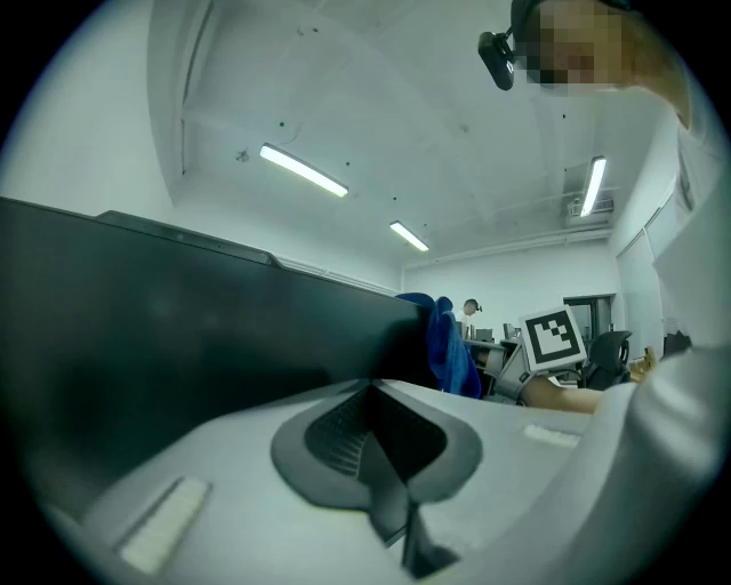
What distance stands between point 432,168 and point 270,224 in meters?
2.819

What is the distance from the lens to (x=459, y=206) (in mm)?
2813

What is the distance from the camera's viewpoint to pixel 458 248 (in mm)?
3736

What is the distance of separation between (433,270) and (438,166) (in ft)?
8.151

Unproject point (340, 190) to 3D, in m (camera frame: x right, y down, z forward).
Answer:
(-0.359, -1.369, 2.071)

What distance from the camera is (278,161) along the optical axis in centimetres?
157.3

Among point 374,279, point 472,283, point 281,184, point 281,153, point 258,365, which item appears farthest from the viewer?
point 374,279

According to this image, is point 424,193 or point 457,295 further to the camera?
point 457,295

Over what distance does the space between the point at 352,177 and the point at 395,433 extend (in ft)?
10.257

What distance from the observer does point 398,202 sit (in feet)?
9.781

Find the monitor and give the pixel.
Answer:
[173, 330]

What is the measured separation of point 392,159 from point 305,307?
285.2 cm

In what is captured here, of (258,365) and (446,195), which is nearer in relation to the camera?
(258,365)

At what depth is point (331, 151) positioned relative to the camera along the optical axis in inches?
79.98

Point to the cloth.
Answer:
(451,350)

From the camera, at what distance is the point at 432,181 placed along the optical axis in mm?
2408

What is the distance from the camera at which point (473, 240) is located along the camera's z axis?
11.474 feet

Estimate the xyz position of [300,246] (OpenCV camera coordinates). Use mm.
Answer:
(-1254, -883, 3043)

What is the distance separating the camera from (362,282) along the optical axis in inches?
149.72
